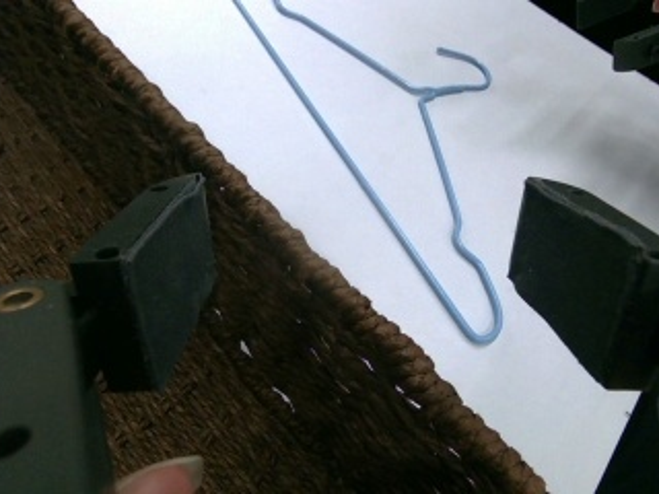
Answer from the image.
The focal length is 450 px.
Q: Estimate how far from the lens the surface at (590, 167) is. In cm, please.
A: 38.5 centimeters
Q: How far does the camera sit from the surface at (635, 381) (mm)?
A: 81 millimeters
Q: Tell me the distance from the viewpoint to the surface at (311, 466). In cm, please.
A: 20.3 centimeters
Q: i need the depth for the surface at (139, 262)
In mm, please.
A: 74 millimeters
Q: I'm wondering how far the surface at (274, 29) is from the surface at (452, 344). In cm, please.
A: 30.0 centimeters
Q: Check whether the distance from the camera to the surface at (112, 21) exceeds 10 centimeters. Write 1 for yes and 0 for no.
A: 1
